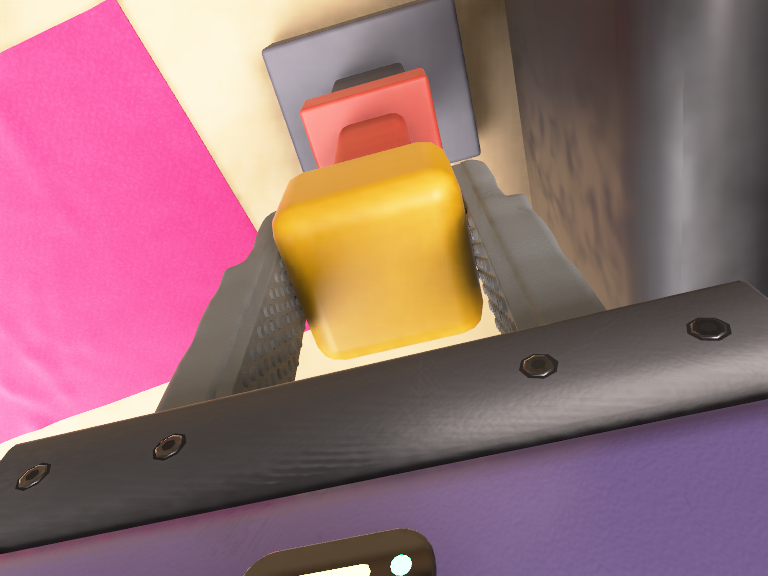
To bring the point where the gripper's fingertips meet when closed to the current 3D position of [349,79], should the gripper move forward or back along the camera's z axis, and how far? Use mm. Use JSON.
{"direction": "forward", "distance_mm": 139}

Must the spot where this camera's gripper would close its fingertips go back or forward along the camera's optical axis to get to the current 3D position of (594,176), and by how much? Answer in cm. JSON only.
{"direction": "forward", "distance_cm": 5.2}

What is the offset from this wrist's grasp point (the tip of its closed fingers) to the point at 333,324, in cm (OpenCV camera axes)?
(-1.3, 3.4, -3.1)

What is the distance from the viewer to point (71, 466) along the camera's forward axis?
7.6 centimetres

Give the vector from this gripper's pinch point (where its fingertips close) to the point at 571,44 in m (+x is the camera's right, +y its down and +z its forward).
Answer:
(0.079, -0.078, 0.041)

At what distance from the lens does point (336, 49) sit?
329mm

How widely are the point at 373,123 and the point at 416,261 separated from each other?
11.5 cm

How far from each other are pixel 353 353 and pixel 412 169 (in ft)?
0.184

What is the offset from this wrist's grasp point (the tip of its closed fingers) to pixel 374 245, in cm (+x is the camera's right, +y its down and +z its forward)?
(-0.1, 1.2, -4.3)

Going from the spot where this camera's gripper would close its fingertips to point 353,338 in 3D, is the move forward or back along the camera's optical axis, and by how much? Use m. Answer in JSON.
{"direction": "back", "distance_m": 0.028}

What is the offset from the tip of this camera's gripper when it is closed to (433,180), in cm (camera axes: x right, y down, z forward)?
(1.4, -0.4, -4.8)

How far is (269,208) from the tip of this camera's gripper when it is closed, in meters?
0.251

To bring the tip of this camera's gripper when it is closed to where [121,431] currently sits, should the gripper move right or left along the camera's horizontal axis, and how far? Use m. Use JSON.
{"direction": "left", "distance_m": 0.037}

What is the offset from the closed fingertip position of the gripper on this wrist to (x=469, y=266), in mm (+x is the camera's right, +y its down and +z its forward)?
(25, 18, -36)

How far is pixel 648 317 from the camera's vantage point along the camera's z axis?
0.071 meters

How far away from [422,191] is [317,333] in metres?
0.052

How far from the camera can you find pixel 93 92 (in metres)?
0.371

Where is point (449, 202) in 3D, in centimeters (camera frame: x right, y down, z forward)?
(1.7, -2.2, 13.7)

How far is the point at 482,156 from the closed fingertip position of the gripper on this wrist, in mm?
239

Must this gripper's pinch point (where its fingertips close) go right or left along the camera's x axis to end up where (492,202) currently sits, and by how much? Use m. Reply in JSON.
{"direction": "right", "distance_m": 0.029}
